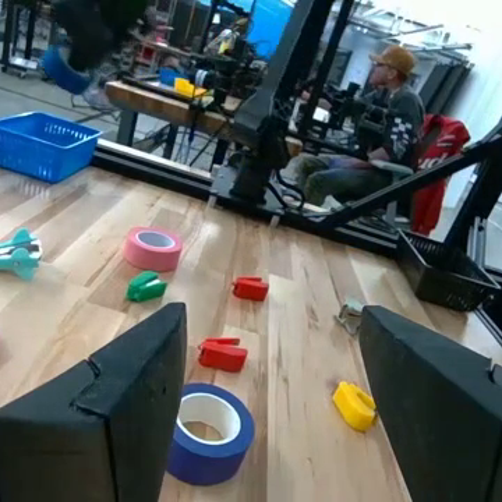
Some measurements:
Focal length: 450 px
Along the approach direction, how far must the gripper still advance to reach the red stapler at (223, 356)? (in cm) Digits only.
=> 23.7
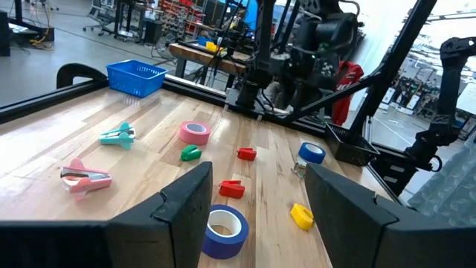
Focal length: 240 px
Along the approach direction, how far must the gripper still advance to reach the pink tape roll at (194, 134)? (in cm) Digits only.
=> 37.1
